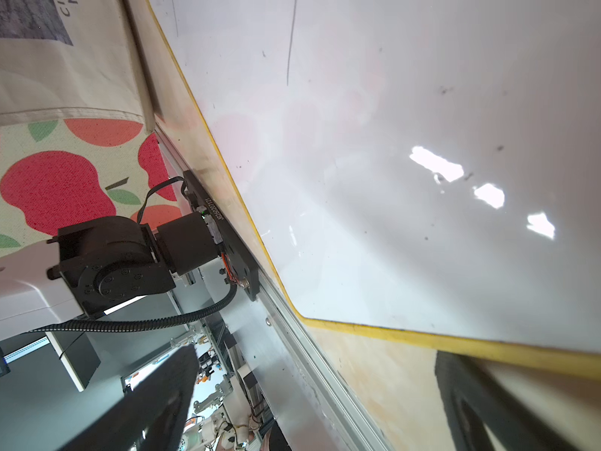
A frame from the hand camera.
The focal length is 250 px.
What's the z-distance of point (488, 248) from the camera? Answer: 6.8 cm
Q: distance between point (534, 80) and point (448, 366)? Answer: 8.1 cm
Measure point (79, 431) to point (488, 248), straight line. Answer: 372.0 cm
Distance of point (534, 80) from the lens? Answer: 4.8 cm
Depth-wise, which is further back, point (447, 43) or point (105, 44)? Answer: point (105, 44)
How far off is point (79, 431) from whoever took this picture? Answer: 252.5 cm
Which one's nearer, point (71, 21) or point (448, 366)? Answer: point (448, 366)
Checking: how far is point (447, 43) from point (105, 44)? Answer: 41.3 cm
